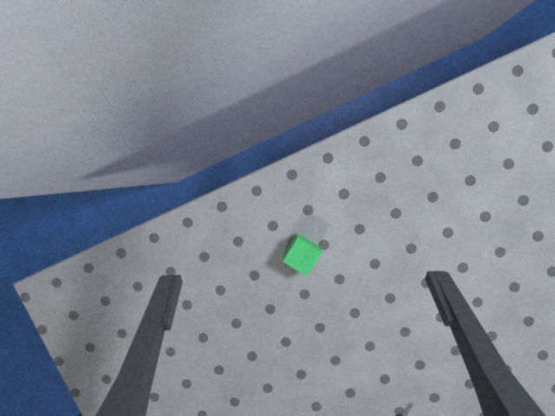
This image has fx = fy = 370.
Compare the depth of pixel (32, 191) and the block at (302, 254); which is closer to the camera? Answer in JSON.
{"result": "block at (302, 254)"}
Now determine: pixel (376, 363) or pixel (11, 4), which is farther from the camera? Answer in JSON.
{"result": "pixel (376, 363)"}
Give me the range from the camera to pixel (68, 233). Use inches. Answer in JSON.
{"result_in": 56.4}
Straight-line distance, the block at (302, 254) to pixel (68, 233), in inches? Answer in JSON.
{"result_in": 51.5}
Is pixel (99, 294) further away from the camera than pixel (113, 202)? Answer in JSON.
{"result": false}
camera to pixel (266, 374) distance pls
Use inches. Answer in JSON.
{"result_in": 19.4}
